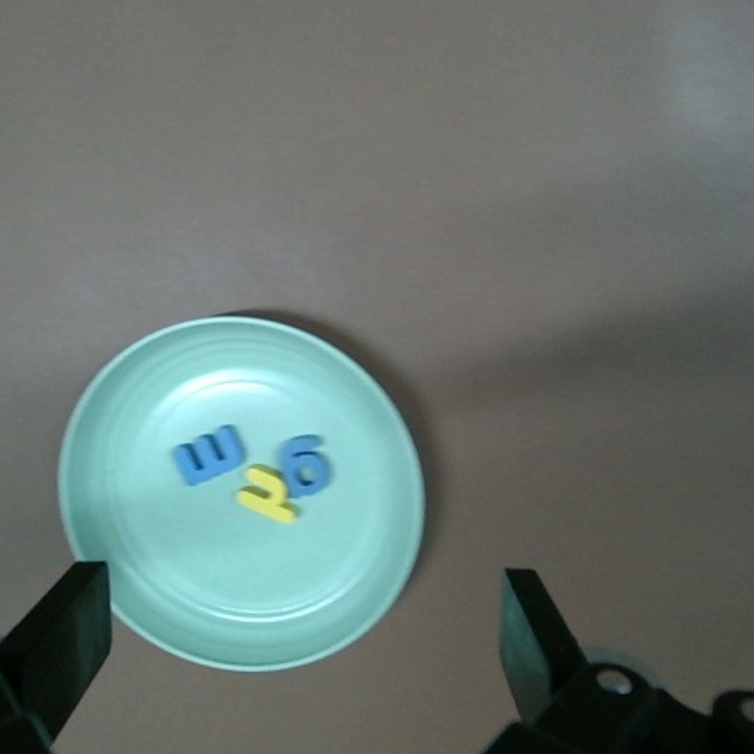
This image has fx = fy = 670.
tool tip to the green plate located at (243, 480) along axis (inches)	8.3
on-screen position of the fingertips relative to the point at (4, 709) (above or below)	above
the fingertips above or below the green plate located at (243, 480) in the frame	below
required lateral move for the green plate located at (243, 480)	left
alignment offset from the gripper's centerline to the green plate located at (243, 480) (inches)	2.0 to the left, then 1.2 down
